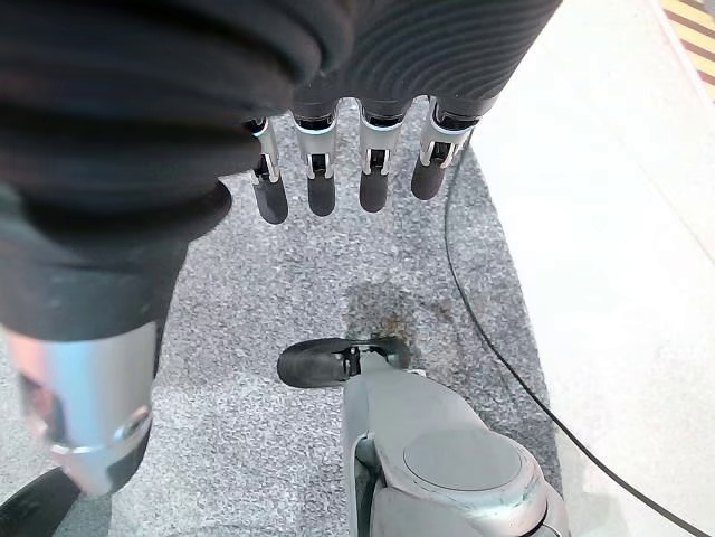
The camera is separated from pixel (314,101) by 9.9 centimetres.
The camera is separated from pixel (333,376) by 50.5 centimetres.
The camera is separated from pixel (425,354) by 54.8 centimetres.
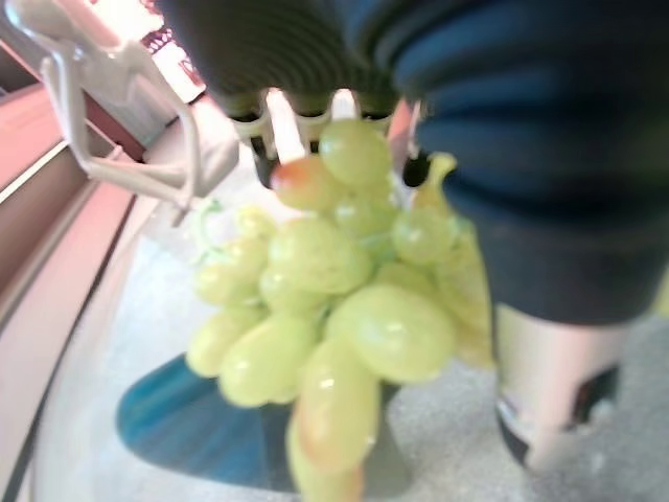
The camera is separated from pixel (338,179) by 10.6 centimetres.
The camera is separated from pixel (356,334) by 9.9 centimetres.
The camera is separated from pixel (397,283) by 11.0 centimetres.
